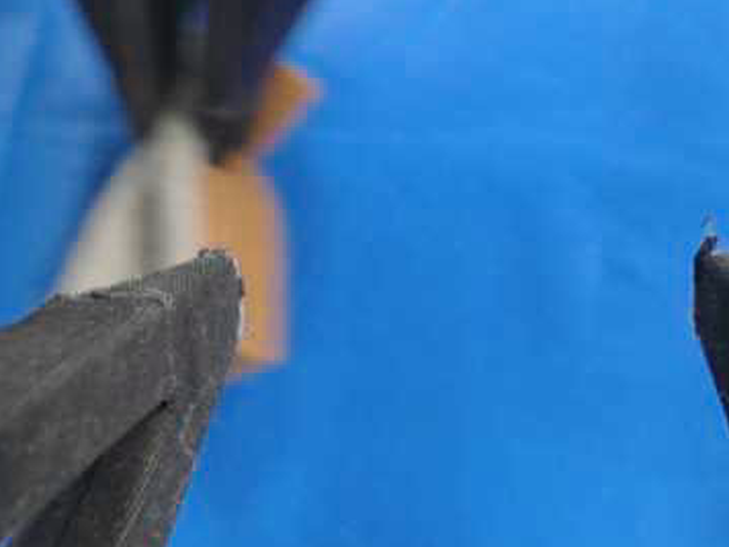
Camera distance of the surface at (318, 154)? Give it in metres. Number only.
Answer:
0.389
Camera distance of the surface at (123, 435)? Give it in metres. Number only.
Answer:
0.142
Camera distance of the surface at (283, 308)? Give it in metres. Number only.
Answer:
0.367
